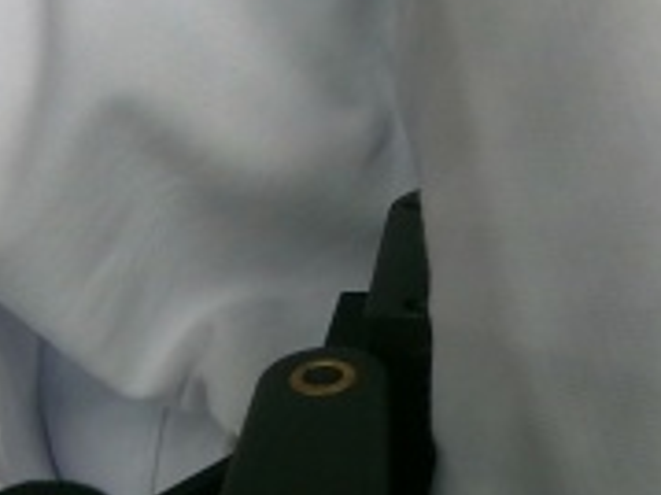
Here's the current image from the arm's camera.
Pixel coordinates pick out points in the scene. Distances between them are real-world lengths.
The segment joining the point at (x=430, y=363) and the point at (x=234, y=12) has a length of 4.8 centimeters.
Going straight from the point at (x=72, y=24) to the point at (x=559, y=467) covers 7.1 centimeters.
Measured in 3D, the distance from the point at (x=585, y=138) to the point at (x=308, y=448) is 3.3 centimeters.
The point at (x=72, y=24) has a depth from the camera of 9.5 centimeters.
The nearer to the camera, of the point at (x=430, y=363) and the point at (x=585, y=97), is the point at (x=585, y=97).
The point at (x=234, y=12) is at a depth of 9.7 centimeters.
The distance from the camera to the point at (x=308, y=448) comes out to 6.7 centimeters.
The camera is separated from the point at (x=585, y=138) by 5.7 centimeters.
